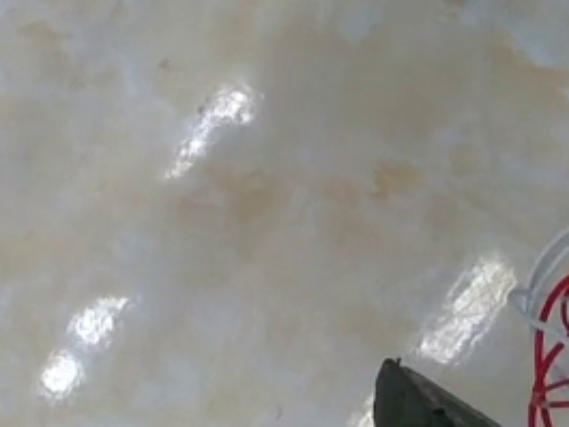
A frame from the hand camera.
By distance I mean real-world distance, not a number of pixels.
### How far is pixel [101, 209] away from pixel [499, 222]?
0.142m.

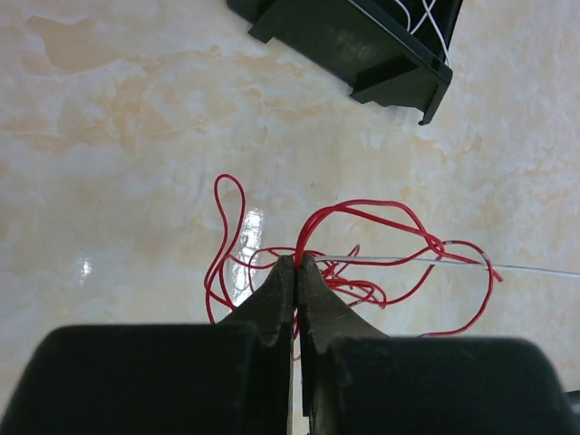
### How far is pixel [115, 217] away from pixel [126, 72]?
0.084m.

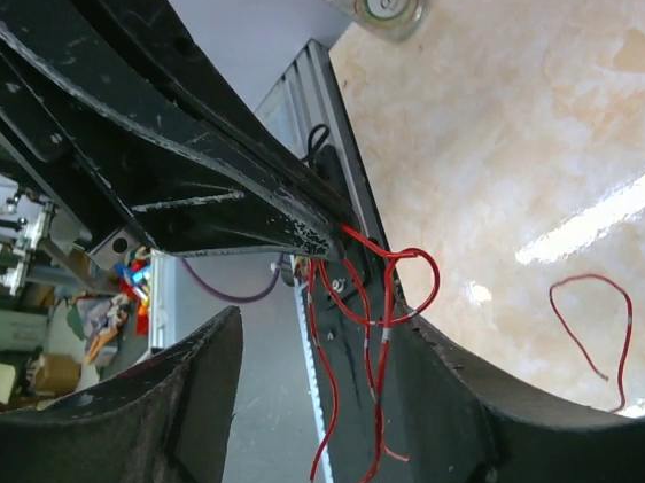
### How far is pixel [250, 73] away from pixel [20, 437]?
0.713m.

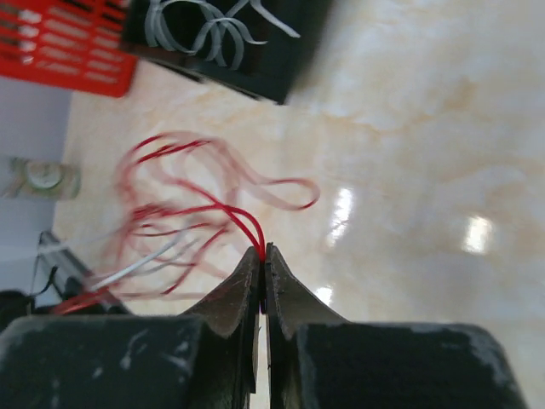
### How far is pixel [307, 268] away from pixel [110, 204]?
0.355m.

